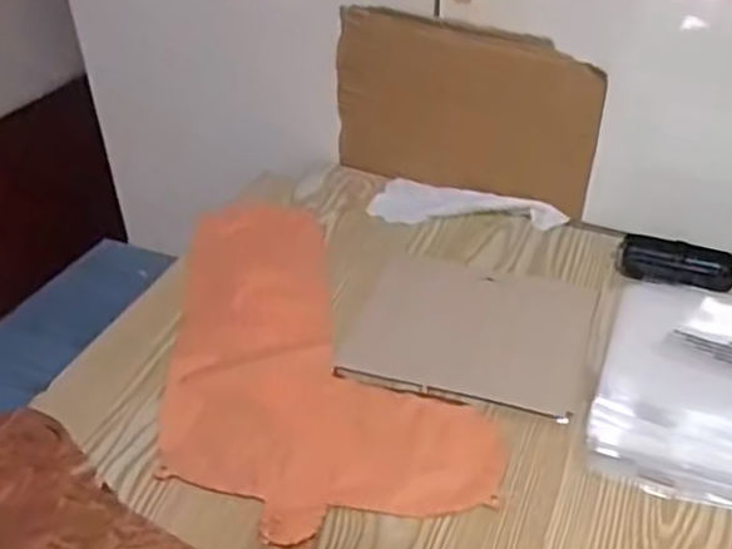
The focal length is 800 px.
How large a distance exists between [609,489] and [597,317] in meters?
0.191

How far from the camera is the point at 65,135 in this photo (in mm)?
1080

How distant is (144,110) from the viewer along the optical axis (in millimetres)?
1067

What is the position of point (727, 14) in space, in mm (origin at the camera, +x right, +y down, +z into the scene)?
(348, -249, 747)

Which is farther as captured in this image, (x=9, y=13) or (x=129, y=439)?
(x=9, y=13)

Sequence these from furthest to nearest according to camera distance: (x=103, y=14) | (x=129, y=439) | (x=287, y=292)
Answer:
1. (x=103, y=14)
2. (x=287, y=292)
3. (x=129, y=439)

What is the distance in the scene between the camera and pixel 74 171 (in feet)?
3.607

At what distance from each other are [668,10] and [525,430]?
1.463 feet

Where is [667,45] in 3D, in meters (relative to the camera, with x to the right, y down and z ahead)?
(0.301, -0.228, 0.780)

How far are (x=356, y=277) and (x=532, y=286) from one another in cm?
16.7

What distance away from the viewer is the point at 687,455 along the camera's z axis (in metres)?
0.569

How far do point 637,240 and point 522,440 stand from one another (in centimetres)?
28.8

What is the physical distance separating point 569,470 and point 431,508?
10.7cm

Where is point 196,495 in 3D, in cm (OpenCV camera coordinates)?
(-11.6, 15.5, 56.3)

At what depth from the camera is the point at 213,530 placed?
536 mm

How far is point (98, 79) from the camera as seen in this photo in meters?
1.062

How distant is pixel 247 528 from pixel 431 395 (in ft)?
0.596

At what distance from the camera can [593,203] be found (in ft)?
2.840

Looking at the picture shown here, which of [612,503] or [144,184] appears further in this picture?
[144,184]

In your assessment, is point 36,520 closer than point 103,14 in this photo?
Yes

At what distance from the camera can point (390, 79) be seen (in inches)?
35.39

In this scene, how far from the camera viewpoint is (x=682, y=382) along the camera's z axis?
634 millimetres

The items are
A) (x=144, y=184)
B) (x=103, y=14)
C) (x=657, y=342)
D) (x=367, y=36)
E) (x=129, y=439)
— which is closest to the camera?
(x=129, y=439)
